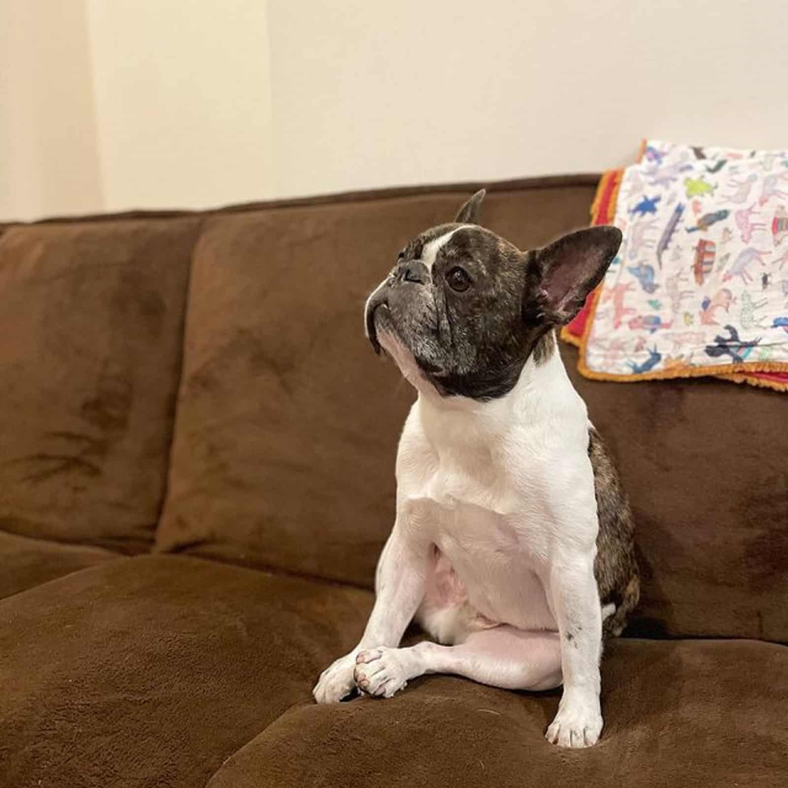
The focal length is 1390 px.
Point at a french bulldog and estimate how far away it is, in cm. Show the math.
Pixel: (494, 477)
Endpoints: (482, 190), (553, 741)
Apparent size = sqrt((553 - 482)**2 + (741 - 190)**2) = 556 px
Actual size ~ 48.9 cm
Depth = focal length * actual size / apparent size = 1390 * 48.9 / 556 = 122.2 cm
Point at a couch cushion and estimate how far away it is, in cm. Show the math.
Pixel: (308, 377)
Endpoints: (213, 556), (403, 197)
Apparent size = sqrt((403 - 213)**2 + (556 - 197)**2) = 406 px
Actual size ~ 45.7 cm
Depth = focal length * actual size / apparent size = 1390 * 45.7 / 406 = 156.5 cm
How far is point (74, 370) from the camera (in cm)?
170.4
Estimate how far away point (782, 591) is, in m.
1.331
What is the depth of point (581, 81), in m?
1.613
